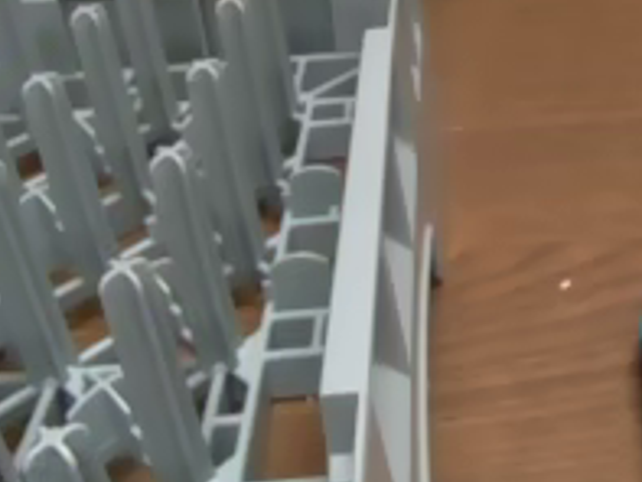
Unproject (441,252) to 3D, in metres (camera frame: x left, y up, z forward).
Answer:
(-0.047, -0.004, 0.409)

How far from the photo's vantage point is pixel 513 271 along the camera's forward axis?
0.391 metres

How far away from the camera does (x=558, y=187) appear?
43.1 centimetres

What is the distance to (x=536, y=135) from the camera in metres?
0.468

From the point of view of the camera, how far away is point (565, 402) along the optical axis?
0.336m

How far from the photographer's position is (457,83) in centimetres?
51.5

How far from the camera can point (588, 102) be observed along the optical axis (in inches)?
18.97

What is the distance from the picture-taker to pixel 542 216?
41.6cm

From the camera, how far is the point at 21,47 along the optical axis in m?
0.412

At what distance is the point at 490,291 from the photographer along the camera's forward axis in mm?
385
